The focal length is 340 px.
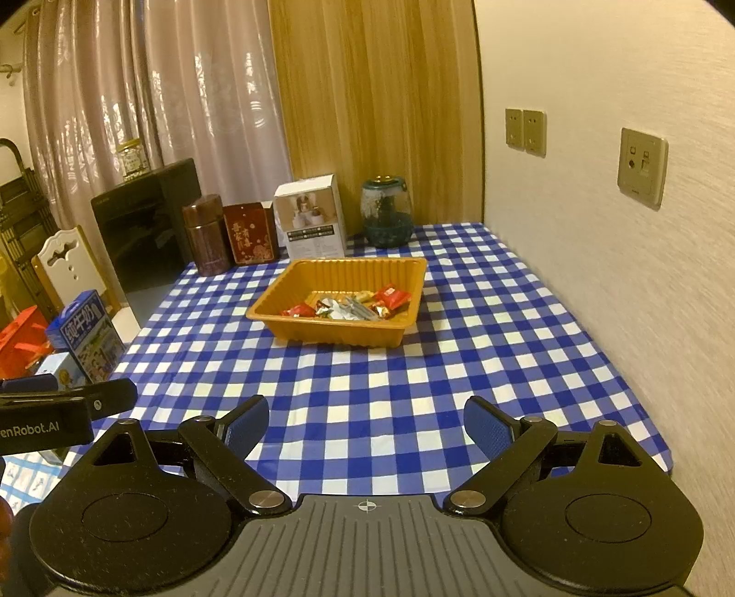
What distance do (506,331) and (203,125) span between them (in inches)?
66.64

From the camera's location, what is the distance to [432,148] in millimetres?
805

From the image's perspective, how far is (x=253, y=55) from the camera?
1.220 m

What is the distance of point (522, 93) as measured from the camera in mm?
539

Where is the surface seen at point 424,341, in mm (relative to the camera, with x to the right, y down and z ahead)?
(90, 37, 535)

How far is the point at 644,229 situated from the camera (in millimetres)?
324

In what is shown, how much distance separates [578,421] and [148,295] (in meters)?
1.278

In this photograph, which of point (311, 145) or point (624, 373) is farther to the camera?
point (311, 145)

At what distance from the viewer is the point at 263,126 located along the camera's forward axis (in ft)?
4.726

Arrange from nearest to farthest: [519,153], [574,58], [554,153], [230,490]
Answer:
[230,490], [574,58], [554,153], [519,153]

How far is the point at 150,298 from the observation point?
41.69 inches

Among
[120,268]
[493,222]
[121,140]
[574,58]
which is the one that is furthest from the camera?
[121,140]

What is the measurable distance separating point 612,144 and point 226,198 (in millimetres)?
1716

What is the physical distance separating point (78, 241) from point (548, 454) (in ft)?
6.120

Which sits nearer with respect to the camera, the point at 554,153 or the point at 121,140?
the point at 554,153

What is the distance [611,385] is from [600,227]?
0.236 metres

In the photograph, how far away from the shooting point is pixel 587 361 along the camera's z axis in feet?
1.448

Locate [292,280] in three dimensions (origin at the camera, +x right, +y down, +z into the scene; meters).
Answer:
(-0.147, -0.072, 0.659)

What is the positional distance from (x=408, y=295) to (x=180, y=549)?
0.580m

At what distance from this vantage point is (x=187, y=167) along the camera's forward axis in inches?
40.21

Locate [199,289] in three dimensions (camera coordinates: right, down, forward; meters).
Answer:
(-0.414, -0.069, 0.774)

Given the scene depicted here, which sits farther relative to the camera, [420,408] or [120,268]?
[120,268]

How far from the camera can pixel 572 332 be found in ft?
1.641
